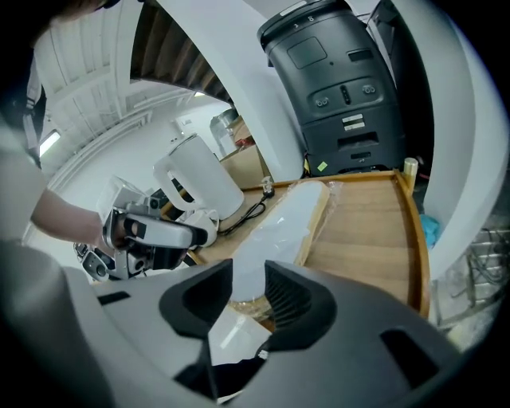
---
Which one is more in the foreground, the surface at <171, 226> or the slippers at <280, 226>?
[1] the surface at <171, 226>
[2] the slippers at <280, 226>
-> 1
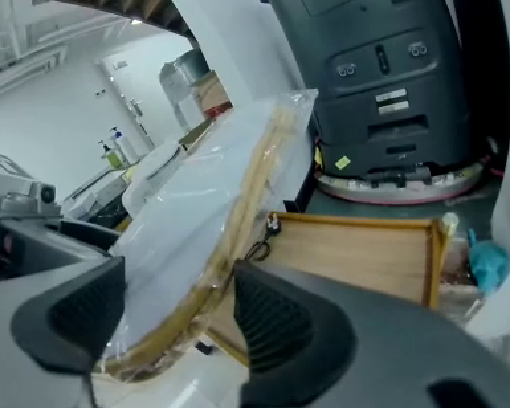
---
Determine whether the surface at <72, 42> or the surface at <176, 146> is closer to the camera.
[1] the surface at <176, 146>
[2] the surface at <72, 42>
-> 1
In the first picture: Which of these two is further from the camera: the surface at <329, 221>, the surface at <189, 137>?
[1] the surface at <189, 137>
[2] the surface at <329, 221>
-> 1
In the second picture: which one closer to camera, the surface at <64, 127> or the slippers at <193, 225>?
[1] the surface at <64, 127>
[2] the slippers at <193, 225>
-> 2
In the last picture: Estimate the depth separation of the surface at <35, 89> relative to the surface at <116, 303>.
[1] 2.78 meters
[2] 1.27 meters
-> 2
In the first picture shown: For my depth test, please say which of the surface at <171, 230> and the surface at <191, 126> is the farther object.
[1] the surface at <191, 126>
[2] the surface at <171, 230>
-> 1
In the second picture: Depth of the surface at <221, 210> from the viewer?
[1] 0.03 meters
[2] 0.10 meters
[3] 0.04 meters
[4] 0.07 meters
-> 2
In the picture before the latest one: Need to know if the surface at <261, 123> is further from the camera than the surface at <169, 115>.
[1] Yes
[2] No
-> 2
